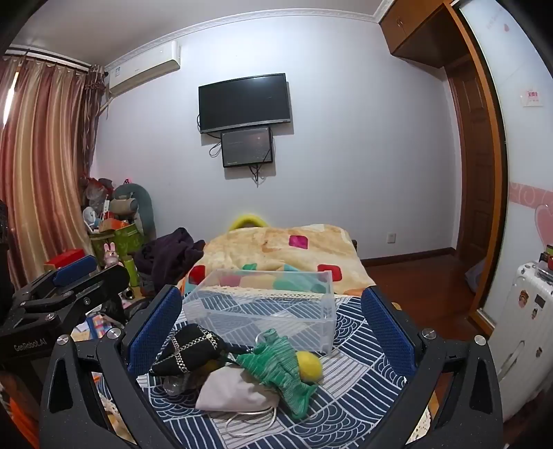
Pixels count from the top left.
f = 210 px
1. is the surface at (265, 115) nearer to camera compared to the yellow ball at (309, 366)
no
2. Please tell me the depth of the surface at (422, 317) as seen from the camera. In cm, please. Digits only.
104
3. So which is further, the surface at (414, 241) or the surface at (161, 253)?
surface at (414, 241)
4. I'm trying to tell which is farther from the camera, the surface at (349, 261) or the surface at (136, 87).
surface at (136, 87)
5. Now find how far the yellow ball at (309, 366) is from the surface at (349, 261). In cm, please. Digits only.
63
